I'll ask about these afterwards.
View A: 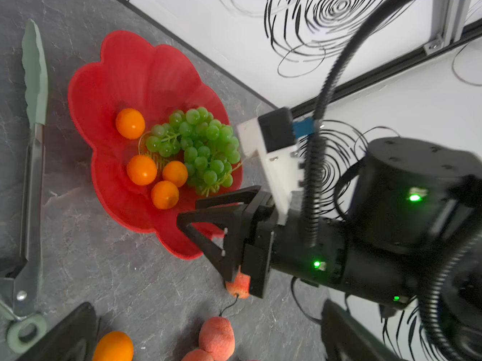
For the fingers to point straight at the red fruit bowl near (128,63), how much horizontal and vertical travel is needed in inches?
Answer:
Left by 3.6 inches, up by 2.7 inches.
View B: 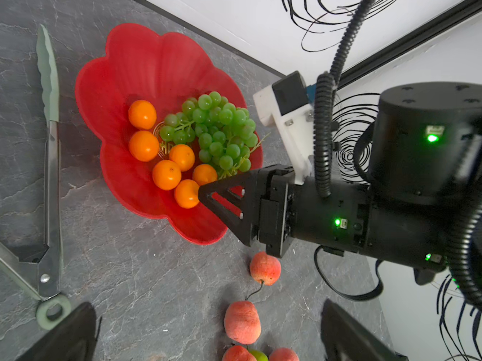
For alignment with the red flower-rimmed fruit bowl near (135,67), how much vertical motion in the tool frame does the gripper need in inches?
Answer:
Up by 2.6 inches.
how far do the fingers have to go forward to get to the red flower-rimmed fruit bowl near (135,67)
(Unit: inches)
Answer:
About 9.9 inches.
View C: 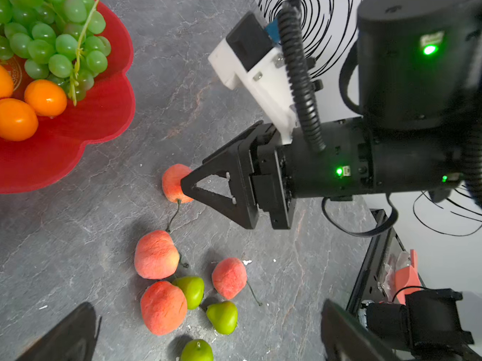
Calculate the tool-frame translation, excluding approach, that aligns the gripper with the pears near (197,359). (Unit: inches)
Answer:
Left by 0.4 inches, down by 6.2 inches.
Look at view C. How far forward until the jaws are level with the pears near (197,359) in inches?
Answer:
About 2.7 inches.
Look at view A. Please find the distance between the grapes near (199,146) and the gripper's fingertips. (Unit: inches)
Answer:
About 10.4 inches.
